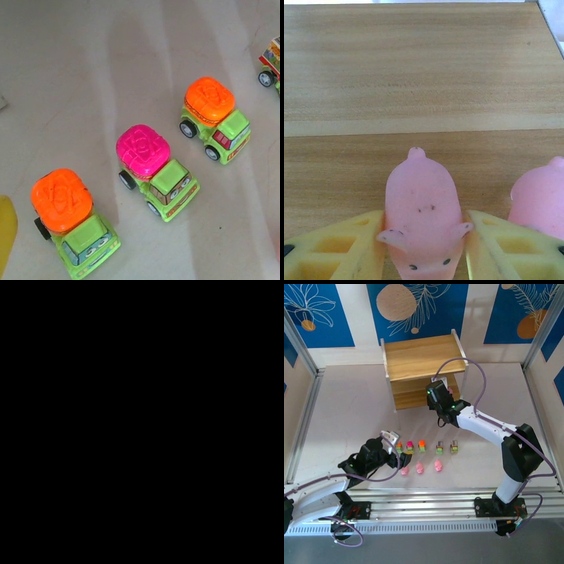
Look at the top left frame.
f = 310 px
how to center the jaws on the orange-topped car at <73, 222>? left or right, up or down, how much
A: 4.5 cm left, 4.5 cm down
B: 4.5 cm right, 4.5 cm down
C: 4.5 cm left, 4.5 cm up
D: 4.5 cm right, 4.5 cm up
A
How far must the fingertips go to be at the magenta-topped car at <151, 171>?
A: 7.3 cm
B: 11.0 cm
A
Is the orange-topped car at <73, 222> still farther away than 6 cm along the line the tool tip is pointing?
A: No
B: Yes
A
